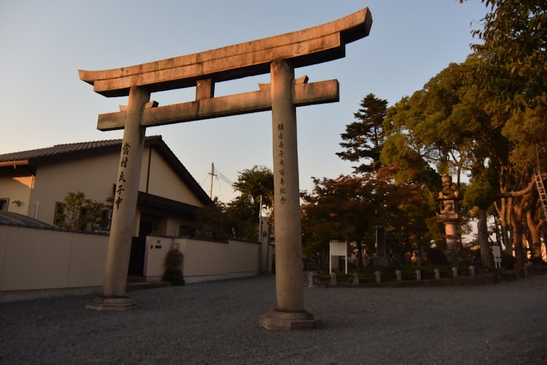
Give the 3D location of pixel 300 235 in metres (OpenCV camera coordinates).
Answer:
(0.48, 0.95, 7.03)

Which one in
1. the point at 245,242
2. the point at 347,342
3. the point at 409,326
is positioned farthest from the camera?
the point at 245,242

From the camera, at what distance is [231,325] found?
22.4 ft

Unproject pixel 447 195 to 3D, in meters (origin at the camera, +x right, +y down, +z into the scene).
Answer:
(9.27, 0.67, 20.98)

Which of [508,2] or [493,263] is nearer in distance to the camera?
[508,2]

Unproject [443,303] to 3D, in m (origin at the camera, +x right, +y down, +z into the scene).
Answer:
(4.61, 3.28, 10.70)

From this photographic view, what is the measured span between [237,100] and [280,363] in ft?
17.1

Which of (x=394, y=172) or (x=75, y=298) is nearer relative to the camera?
(x=75, y=298)

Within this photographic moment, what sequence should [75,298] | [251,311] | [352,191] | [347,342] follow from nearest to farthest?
[347,342]
[251,311]
[75,298]
[352,191]

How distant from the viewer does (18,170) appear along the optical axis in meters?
13.8

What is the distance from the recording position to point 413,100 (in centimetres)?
2316

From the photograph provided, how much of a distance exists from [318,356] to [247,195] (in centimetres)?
3105

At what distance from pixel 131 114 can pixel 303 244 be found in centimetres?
1424

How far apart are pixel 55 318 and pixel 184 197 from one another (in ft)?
50.2

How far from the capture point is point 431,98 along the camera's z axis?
71.3 ft

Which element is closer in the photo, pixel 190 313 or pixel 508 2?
pixel 508 2

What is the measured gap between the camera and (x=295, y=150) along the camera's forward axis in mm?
7227

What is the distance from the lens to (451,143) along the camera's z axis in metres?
21.9

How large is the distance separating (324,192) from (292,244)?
10.7 m

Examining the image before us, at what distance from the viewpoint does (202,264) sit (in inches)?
664

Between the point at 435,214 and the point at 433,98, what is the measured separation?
11165mm

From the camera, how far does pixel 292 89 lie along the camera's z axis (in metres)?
7.44

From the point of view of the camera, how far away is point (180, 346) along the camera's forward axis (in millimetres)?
5152
